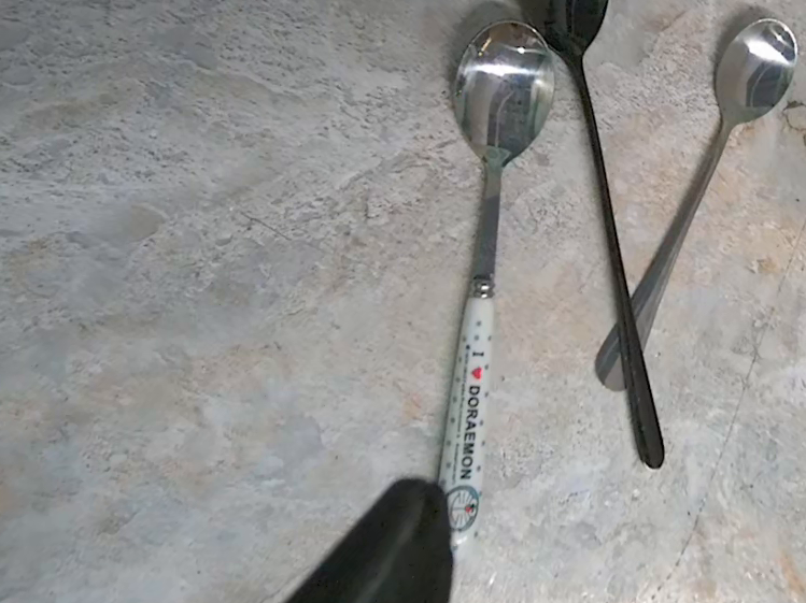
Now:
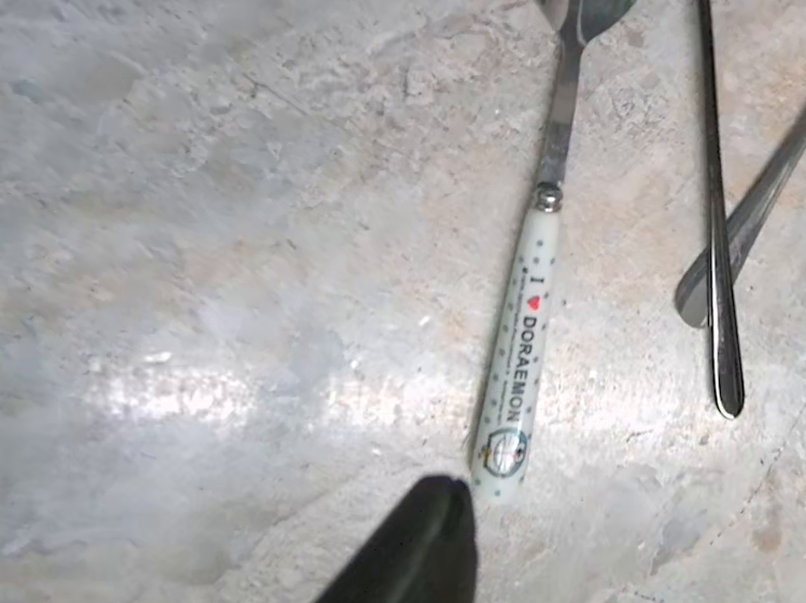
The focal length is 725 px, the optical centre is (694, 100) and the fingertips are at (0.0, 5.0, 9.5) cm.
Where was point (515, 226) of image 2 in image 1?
[458, 315]
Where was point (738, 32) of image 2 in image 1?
[622, 148]
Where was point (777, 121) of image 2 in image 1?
[662, 214]
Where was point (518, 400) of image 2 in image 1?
[468, 460]
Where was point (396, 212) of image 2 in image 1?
[361, 312]
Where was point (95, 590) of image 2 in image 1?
out of view
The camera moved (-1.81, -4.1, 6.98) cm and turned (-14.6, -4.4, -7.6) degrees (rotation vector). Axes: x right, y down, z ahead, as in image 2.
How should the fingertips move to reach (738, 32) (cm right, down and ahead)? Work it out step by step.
In image 1: (622, 148)
Lens distortion: small, but non-square pixels can throw off triangulation
Estimated depth ~ 23.2 cm
Right of the camera ~ 1.4 cm
Down from the camera ~ -2.0 cm
From the fingertips = (right, down, depth) - fingertips = (1.4, -2.0, 23.2) - (0.0, 5.0, 9.5) = (1.4, -7.0, 13.7) cm
Between the fingers? no
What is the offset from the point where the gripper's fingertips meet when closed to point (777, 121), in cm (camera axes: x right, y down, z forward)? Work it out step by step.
In image 1: (662, 214)
Lens distortion: small, but non-square pixels can throw off triangulation
Estimated depth ~ 24.1 cm
Right of the camera = (x - centre x) * depth / focal length = (777 - 694) * 24.1 / 725 = 2.8 cm
Down from the camera = (y - centre y) * depth / focal length = (121 - 100) * 24.1 / 725 = 0.7 cm
From the fingertips = (right, down, depth) - fingertips = (2.8, 0.7, 24.1) - (0.0, 5.0, 9.5) = (2.8, -4.3, 14.6) cm
Between the fingers? no
